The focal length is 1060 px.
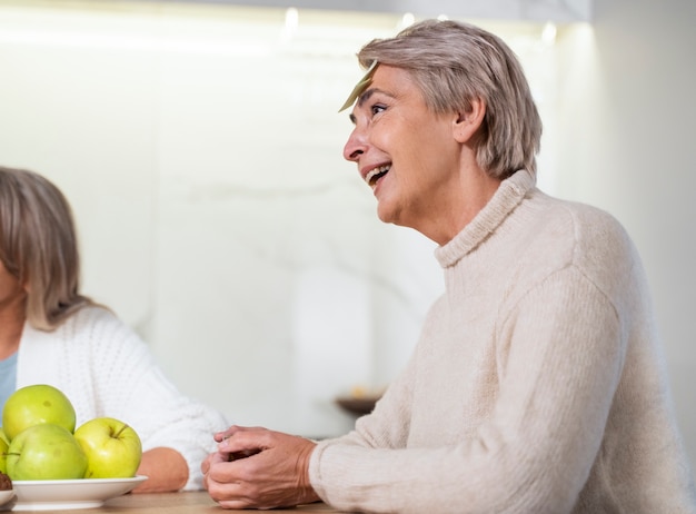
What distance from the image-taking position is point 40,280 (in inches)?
92.1

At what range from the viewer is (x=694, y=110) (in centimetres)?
321

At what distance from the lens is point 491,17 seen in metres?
3.46

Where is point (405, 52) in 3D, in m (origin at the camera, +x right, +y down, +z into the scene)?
(0.09, -0.31, 1.64)

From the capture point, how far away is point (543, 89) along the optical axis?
3.67m

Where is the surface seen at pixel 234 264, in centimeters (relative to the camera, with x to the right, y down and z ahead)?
(-37, 2, 344)

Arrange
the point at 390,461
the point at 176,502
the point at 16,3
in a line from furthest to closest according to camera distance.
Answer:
the point at 16,3 → the point at 176,502 → the point at 390,461

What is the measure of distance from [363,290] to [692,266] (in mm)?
1034

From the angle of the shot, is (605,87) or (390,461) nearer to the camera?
(390,461)

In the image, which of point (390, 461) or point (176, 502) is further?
point (176, 502)

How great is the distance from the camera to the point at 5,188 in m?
2.34

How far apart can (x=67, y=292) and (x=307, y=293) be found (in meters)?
1.18

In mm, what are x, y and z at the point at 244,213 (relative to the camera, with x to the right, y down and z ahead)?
(-338, -143, 3453)

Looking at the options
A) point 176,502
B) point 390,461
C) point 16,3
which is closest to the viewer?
point 390,461

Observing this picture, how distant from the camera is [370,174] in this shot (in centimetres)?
168

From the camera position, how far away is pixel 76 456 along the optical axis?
1.36m

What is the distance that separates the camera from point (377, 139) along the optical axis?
1652 millimetres

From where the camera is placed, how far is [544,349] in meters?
1.21

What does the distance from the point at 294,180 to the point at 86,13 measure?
0.85 metres

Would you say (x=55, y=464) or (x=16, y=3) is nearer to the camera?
(x=55, y=464)

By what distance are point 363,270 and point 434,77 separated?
190 cm

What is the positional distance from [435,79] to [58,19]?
211cm

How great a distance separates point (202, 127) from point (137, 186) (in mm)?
286
